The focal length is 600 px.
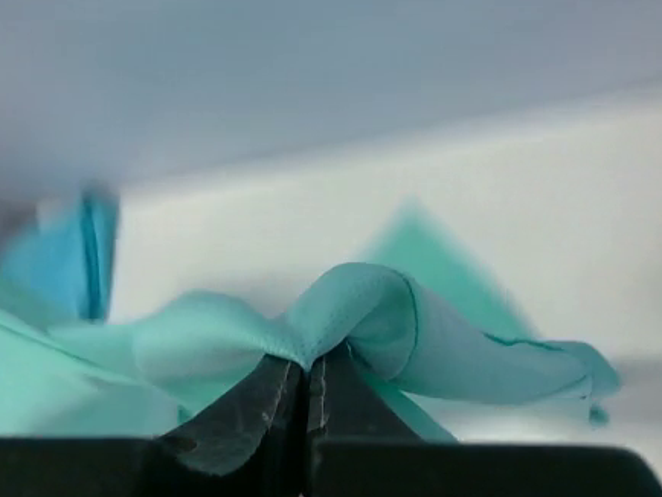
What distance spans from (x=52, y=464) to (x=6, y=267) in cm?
92.4

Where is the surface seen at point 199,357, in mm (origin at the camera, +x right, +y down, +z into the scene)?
(-36, 30, 165)

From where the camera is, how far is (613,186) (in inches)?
19.13

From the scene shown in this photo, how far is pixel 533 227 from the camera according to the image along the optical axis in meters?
0.509

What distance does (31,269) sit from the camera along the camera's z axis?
812 mm

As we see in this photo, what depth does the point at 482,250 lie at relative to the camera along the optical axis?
0.525m

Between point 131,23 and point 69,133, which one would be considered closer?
point 131,23

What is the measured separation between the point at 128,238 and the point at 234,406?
72.9 cm

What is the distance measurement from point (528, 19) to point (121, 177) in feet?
1.751

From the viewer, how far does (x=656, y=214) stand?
46.2 cm

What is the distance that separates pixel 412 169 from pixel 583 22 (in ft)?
0.701

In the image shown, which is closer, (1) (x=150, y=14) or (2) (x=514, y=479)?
(2) (x=514, y=479)

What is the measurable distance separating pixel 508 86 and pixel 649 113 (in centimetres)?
11.8

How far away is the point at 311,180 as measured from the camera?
65.0 centimetres

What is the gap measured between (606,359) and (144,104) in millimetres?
471

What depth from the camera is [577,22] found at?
0.419 m

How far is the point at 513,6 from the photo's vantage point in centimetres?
41.2

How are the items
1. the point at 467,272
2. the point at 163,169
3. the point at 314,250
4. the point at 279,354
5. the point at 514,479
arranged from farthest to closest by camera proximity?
1. the point at 163,169
2. the point at 314,250
3. the point at 467,272
4. the point at 279,354
5. the point at 514,479

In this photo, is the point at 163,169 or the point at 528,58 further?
the point at 163,169

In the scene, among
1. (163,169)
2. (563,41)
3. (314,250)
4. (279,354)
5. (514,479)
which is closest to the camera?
(514,479)

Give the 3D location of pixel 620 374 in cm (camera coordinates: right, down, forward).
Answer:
(21.4, 9.3, 43.7)

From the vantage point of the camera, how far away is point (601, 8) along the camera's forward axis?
406mm

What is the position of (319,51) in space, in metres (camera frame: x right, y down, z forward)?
(-0.009, -0.157, 0.480)
